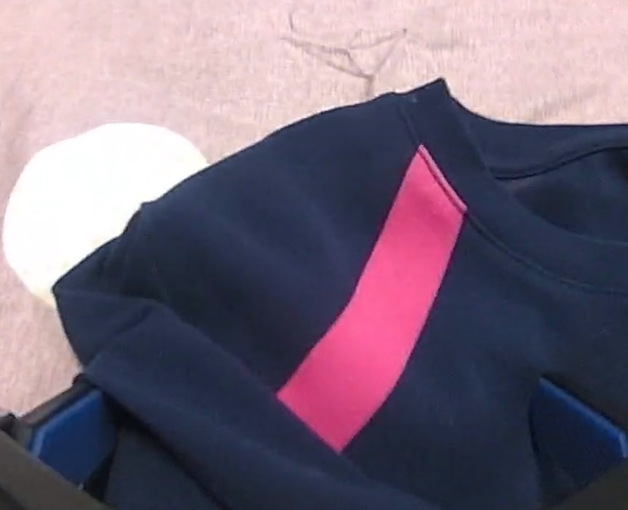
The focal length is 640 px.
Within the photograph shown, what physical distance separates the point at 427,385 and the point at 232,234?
0.187 ft

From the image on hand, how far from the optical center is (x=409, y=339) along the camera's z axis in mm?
146

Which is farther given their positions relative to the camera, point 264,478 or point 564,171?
point 564,171

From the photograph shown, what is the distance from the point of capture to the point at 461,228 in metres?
0.158

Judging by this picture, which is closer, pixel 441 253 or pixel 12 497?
pixel 12 497

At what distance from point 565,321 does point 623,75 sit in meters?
0.099

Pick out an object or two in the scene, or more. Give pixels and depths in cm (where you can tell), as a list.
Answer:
- navy sweater [578,255]: 15.1 cm
- pink sheet [151,33]

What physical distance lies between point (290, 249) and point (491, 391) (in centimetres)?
5.8

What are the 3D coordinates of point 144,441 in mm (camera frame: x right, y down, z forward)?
(-36, 39, 126)

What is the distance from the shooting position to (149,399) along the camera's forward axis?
0.402 feet

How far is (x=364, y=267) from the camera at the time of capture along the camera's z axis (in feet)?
0.505

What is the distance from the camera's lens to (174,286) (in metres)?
0.147

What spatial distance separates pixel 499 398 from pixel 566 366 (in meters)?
0.019

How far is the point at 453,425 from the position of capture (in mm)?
134

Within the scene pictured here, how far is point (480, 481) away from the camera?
12.9 centimetres

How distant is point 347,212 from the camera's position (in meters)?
0.160

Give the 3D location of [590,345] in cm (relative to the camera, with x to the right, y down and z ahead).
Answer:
(6.6, 2.2, 14.1)
